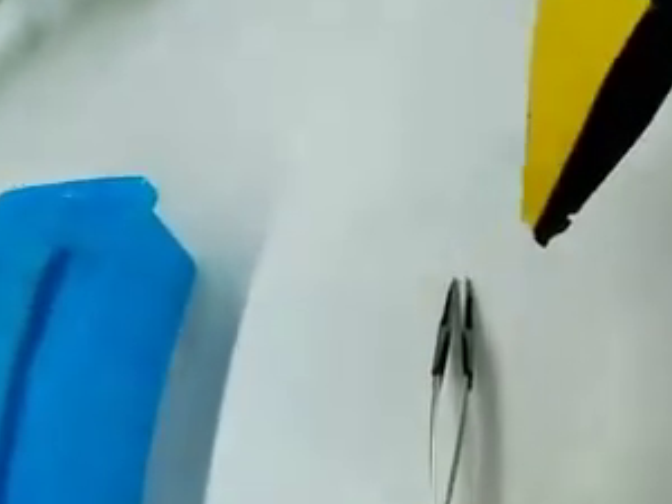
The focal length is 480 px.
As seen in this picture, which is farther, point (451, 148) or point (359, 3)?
point (359, 3)

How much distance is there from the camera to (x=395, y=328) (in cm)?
17.0

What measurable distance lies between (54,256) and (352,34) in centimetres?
21.5

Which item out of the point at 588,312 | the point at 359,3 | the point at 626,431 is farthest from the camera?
the point at 359,3

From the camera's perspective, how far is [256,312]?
188mm

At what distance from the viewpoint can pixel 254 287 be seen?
19.4cm

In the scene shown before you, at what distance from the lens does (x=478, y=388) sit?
15.1 centimetres

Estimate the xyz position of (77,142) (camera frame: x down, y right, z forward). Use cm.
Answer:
(-7.8, -18.6, 29.3)

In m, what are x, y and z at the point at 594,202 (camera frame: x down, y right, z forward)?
(-0.022, 0.107, 0.176)

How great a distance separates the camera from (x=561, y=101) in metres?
0.066

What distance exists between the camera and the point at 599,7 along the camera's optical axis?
5.7cm

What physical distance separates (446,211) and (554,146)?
12.3 cm

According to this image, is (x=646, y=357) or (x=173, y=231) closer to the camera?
(x=646, y=357)

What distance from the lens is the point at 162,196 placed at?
0.238 m

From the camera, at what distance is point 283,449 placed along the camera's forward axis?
15.7 centimetres

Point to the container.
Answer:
[34,372]

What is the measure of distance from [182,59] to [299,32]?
88 millimetres

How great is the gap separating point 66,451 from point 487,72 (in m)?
0.252
